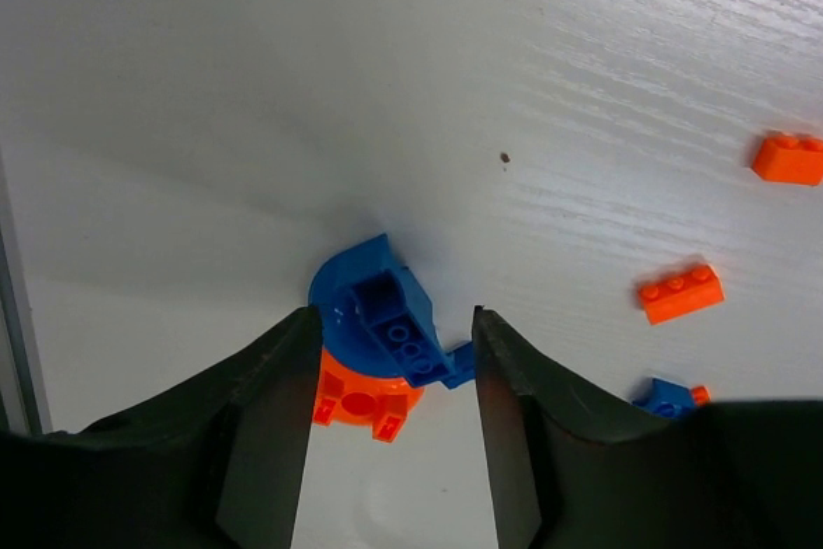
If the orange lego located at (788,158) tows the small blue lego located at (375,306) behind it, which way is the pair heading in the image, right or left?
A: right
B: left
A: right
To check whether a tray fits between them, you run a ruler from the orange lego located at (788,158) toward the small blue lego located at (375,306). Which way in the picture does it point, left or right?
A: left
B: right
A: left
